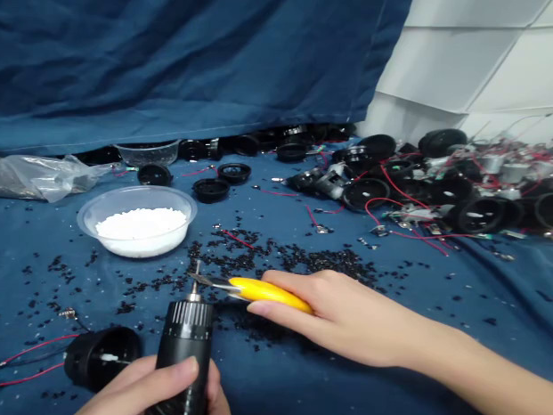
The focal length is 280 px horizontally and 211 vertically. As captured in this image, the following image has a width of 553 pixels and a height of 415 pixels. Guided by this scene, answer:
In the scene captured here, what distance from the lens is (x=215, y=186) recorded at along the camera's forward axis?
44.7 centimetres

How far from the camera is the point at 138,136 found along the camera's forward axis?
0.487 metres

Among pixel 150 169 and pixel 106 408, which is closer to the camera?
pixel 106 408

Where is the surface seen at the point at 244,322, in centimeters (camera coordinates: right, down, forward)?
(-2.9, 14.5, 26.7)

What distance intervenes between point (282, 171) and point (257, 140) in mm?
101

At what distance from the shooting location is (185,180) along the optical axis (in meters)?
0.490

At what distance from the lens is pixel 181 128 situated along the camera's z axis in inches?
20.46

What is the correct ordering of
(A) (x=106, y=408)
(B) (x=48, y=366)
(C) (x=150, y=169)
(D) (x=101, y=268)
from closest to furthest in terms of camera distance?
(A) (x=106, y=408) < (B) (x=48, y=366) < (D) (x=101, y=268) < (C) (x=150, y=169)

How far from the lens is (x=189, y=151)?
55.3cm

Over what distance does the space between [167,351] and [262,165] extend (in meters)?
0.477

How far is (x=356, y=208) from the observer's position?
0.468 metres

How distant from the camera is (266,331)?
0.862 ft

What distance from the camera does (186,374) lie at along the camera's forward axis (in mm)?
142

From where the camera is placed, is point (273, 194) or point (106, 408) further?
point (273, 194)

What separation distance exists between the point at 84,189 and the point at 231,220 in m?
0.261

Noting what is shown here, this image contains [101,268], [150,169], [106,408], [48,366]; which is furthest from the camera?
[150,169]

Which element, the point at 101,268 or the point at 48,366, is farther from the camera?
the point at 101,268

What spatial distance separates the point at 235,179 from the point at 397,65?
39.8 centimetres

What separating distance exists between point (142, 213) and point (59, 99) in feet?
1.027

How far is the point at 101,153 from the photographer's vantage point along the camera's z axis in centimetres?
51.2

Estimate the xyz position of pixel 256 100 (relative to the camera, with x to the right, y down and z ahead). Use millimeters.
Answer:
(-40, -258, 544)

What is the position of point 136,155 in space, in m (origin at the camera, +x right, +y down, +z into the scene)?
(-0.275, -0.142, 0.527)

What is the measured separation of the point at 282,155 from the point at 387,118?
230 mm
